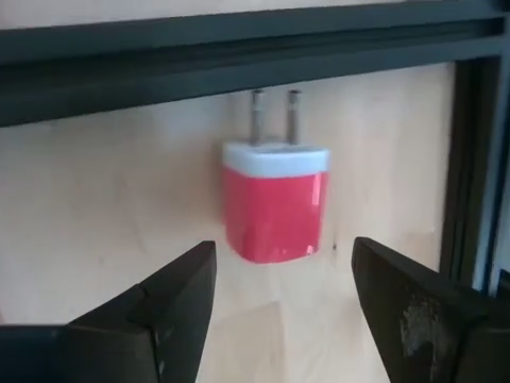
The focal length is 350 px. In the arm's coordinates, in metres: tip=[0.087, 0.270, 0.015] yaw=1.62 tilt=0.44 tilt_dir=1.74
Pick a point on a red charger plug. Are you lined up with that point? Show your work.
Red charger plug: pixel (276, 207)
Spot straight below the gripper: (289, 255)
Error right in the image ≈ -0.006 m
Error up in the image ≈ 0.017 m
Image right, in the arm's axes = (cos(yaw), sin(yaw)) = (cos(1.62), sin(1.62)) = (-0.049, 0.999)
Image up, in the arm's axes = (-sin(yaw), cos(yaw)) = (-0.999, -0.049)
Move = error right × image right + error up × image up = -0.006 × (-0.049, 0.999) + 0.017 × (-0.999, -0.049) = (-0.017, -0.007) m
Goal = tip + move = (0.087, 0.270) + (-0.017, -0.007) = (0.070, 0.263) m
Length of the move = √((-0.017)² + (-0.007)²) = 0.018 m
Lined up (within 0.02 m)? 0.018 < 0.02, so yes
